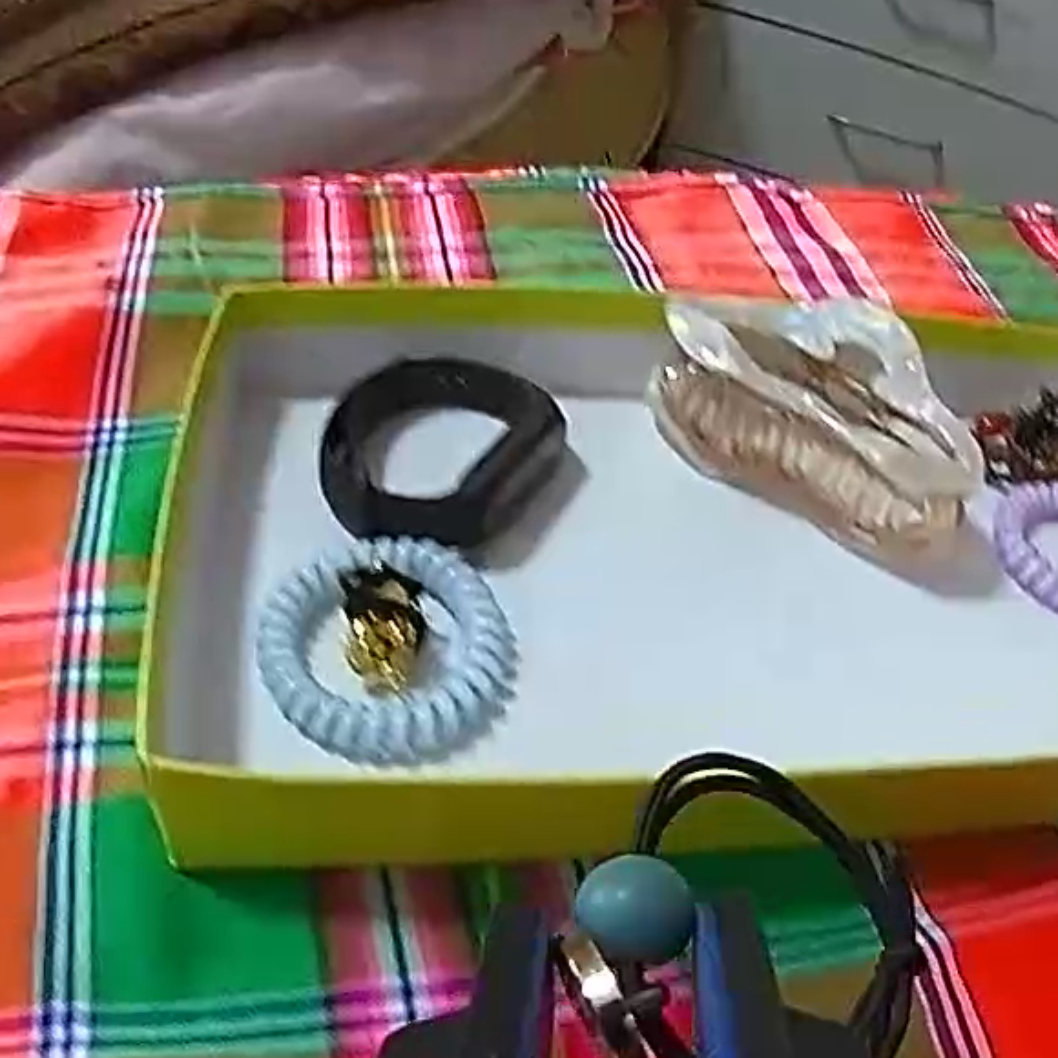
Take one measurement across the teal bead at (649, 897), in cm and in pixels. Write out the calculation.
True size ≈ 1.2 cm
Endpoints: (600, 947), (677, 870)
Size in pixels = sqrt((677 - 600)^2 + (947 - 870)^2) = 109 px
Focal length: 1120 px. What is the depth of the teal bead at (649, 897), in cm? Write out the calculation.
Distance from the camera = focal length * true size / size in pixels = 1120 * 1.2 / 109 = 12.3 cm
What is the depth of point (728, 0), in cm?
84.9
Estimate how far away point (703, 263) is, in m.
0.36
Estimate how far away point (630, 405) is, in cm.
30.8
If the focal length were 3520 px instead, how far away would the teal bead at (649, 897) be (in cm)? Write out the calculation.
Distance from the camera = focal length * true size / size in pixels = 3520 * 1.2 / 109 = 38.8 cm
